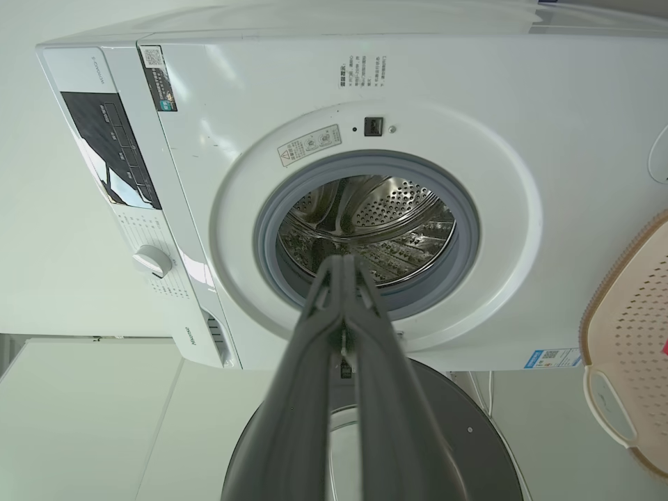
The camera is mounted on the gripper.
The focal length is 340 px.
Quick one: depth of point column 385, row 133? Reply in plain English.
The distance between the camera and point column 385, row 133 comes out to 41.5 centimeters.

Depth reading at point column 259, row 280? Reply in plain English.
Point column 259, row 280 lies at roughly 57.7 centimeters from the camera.

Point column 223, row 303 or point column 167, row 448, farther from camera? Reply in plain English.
Out of point column 223, row 303 and point column 167, row 448, the one further from the camera is point column 167, row 448.

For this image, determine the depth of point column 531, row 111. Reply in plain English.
The camera is separated from point column 531, row 111 by 37.6 centimeters.

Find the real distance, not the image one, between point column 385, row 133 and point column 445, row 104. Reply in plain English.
The 3D distance between point column 385, row 133 and point column 445, row 104 comes to 7.6 centimeters.

